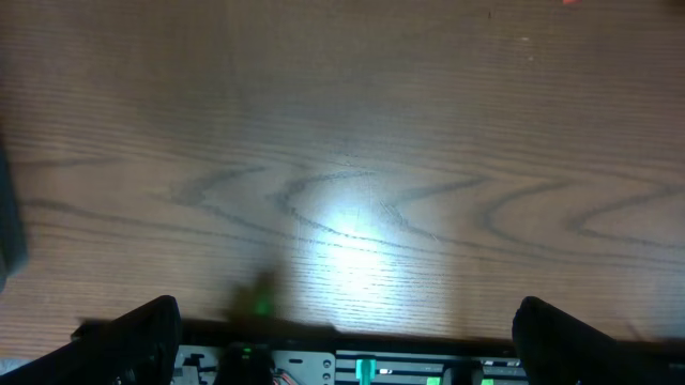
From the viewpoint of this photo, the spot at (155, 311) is 9 centimeters away.
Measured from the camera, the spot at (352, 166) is 34 centimeters away.
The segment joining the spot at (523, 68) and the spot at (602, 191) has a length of 16 centimeters.
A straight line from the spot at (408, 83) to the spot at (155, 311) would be 28 centimeters long.
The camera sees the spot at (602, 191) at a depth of 35 centimeters.
